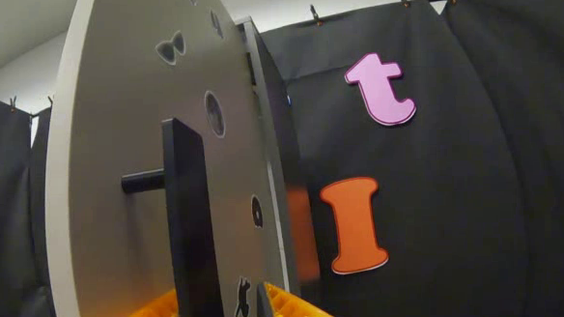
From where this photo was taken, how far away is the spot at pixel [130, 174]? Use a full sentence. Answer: The spot at pixel [130, 174] appears at a camera distance of 12.7 centimetres.
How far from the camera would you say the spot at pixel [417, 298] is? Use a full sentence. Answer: From where the picture was taken, the spot at pixel [417, 298] is about 68.8 centimetres away.
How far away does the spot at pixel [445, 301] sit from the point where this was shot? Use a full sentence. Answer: The scene depth at the spot at pixel [445, 301] is 66.1 centimetres.
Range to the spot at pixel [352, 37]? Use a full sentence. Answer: The distance between the lens and the spot at pixel [352, 37] is 92.4 centimetres.
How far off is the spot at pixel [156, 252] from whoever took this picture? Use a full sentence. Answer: In camera coordinates, the spot at pixel [156, 252] has a depth of 13.4 centimetres.
